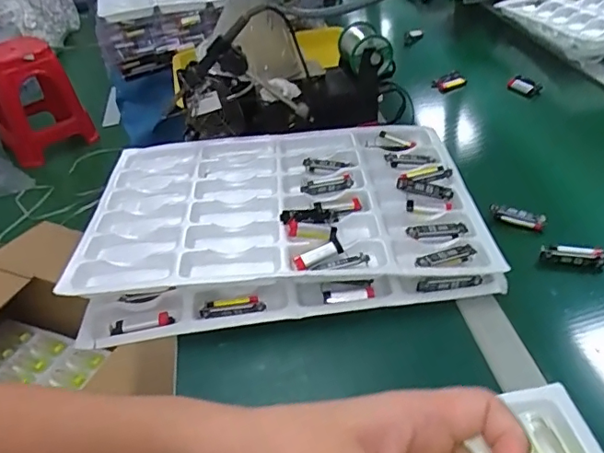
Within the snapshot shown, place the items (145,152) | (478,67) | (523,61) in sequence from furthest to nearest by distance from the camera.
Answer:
1. (478,67)
2. (523,61)
3. (145,152)

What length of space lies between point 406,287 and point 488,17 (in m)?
1.038

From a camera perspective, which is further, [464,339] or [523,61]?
[523,61]

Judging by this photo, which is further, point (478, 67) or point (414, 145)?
point (478, 67)

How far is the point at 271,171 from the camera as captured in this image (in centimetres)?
70.5

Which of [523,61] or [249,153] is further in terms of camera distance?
[523,61]

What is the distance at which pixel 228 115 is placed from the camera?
811 millimetres

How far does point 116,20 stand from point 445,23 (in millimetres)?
992

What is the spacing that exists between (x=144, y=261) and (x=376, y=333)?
0.866 ft

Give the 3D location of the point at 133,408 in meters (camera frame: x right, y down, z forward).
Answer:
(-0.096, 0.104, 0.297)

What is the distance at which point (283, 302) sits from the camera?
0.551 metres

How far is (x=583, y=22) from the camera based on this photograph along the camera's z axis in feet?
3.558

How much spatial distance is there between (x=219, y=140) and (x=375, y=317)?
0.384 m

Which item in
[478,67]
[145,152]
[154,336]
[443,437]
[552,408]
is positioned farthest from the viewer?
[478,67]

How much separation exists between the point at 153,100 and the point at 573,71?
1223mm

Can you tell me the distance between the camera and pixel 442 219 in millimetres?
612

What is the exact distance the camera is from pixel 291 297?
0.552m

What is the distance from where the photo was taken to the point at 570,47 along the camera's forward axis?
3.336ft

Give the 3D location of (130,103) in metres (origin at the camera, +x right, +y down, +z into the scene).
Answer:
(-0.591, -0.423, 1.789)

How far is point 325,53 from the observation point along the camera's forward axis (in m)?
1.120

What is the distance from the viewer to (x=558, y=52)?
1047mm

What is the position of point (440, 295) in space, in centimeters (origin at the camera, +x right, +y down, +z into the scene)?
(14.6, 7.2, 54.8)

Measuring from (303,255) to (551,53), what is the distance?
83.3 cm
